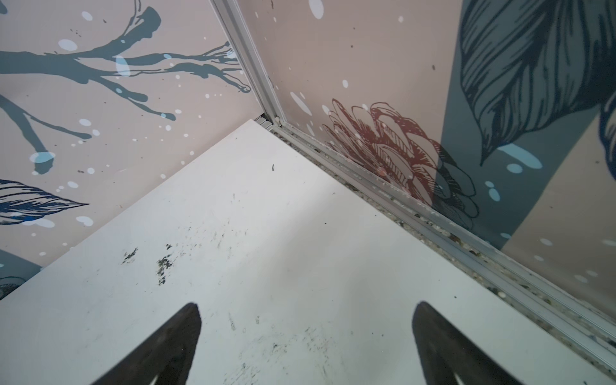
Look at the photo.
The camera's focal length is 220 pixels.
[request] For point (207, 24) and point (337, 124), how much farther from the camera is the first (mm)?
[reply] 56 mm
[request] For point (157, 319) and point (447, 315), how much farther from the camera is the first (mm)?
[reply] 86 mm
[request] What's the camera depth reading for point (285, 368) (mm)?
[reply] 211 mm
[request] What's the range from the camera to point (307, 323) (mm)?
[reply] 229 mm
[request] What's the depth to point (329, 284) (mm)?
[reply] 246 mm
